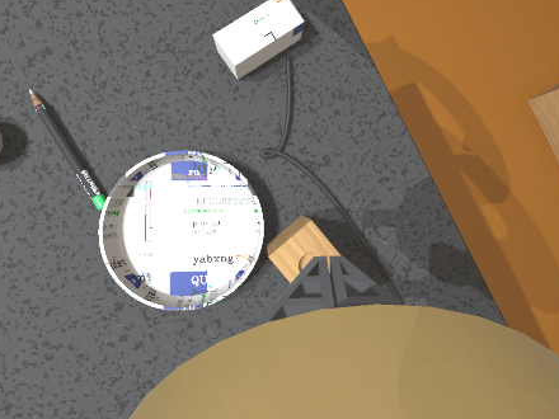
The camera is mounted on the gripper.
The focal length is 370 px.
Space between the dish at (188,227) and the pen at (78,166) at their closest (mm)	8
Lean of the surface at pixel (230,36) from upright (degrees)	90
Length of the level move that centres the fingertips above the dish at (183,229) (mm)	84
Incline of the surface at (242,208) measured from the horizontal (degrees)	0
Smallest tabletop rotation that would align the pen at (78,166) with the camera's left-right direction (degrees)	58
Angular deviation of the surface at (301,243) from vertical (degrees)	90
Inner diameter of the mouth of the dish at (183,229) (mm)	122
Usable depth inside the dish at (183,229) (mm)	19
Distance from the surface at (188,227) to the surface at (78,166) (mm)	101
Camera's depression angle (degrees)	87
